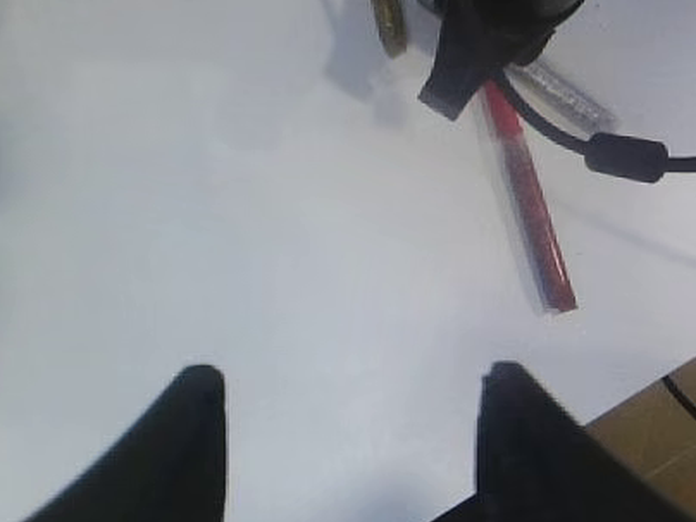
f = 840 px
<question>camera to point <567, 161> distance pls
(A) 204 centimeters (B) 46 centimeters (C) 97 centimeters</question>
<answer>B</answer>
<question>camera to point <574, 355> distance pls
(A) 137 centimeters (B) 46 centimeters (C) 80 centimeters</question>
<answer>B</answer>
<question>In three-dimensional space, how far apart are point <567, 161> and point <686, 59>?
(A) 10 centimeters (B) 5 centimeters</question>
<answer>A</answer>
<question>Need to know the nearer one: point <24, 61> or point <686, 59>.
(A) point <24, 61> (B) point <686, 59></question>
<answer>A</answer>
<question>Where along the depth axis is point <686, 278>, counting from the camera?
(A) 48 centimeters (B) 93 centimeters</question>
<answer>A</answer>
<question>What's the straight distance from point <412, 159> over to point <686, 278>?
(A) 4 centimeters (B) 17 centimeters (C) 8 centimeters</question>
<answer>B</answer>
